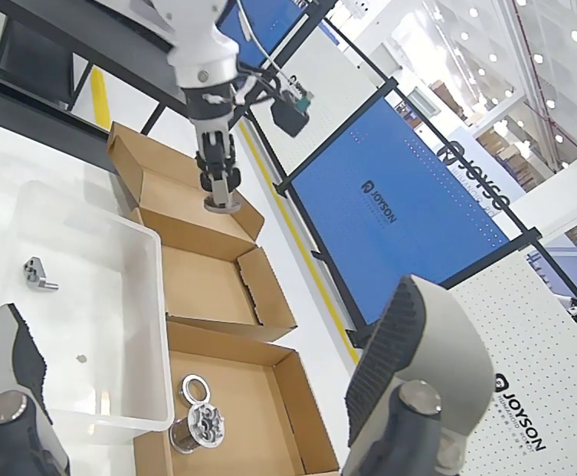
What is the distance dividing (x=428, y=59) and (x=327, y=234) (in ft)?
13.842

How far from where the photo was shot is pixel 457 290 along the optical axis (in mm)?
2432

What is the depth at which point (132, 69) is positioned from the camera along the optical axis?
2.715 feet

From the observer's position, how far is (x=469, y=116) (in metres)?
6.238

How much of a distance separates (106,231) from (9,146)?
9.10 inches

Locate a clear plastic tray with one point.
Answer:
(153,290)

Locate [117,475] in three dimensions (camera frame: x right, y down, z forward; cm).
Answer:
(-18.3, 25.9, 35.7)

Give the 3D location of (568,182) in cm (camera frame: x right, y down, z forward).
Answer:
(321.0, -62.4, 475.7)

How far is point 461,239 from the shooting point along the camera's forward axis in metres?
2.862

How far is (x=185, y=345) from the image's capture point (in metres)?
0.555

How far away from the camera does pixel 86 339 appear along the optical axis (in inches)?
16.63

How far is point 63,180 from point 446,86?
259.44 inches

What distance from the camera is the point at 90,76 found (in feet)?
6.977

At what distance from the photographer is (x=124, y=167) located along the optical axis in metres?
0.684

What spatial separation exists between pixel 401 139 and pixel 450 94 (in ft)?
10.560

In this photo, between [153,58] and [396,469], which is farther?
[153,58]

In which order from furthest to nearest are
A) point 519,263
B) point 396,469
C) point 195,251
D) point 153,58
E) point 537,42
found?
point 537,42 > point 519,263 > point 153,58 > point 195,251 > point 396,469

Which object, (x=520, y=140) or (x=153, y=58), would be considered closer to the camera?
(x=153, y=58)
